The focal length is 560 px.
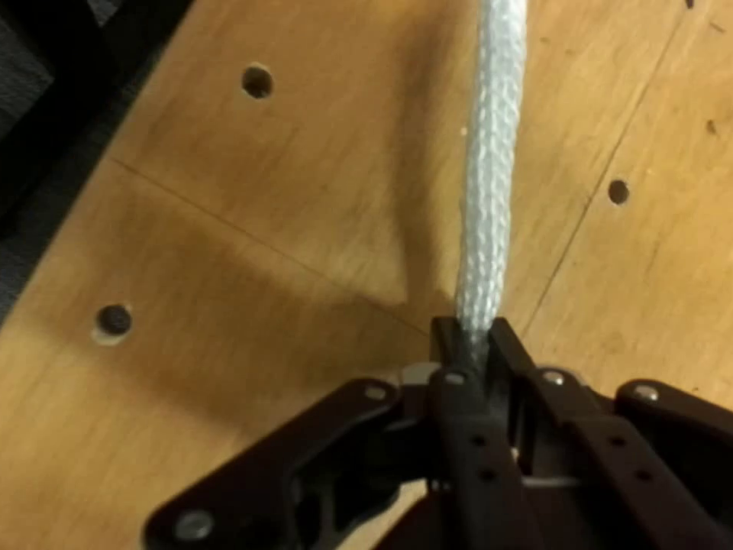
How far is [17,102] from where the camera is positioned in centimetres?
88.6

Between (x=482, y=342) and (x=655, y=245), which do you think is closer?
(x=482, y=342)

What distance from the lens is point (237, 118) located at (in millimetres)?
165

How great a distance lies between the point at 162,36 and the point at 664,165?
88.5cm

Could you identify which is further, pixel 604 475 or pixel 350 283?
pixel 350 283

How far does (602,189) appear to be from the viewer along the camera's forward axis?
203 mm

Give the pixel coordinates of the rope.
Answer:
(490, 153)

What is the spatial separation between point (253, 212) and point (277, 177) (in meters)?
0.013

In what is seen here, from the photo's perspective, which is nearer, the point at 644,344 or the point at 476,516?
the point at 476,516

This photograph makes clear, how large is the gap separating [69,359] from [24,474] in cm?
3.3

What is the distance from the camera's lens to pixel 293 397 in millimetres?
174

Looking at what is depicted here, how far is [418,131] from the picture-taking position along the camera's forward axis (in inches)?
7.17

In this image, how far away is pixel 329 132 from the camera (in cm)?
17.4

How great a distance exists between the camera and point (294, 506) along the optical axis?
0.093 m

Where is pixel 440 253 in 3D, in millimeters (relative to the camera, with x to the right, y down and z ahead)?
(25, -7, 186)

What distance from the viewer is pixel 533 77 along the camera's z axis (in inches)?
7.61

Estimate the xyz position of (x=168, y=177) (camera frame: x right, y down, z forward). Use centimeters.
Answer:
(-5.7, -2.8, 16.0)

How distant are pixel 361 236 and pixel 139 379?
0.078 m
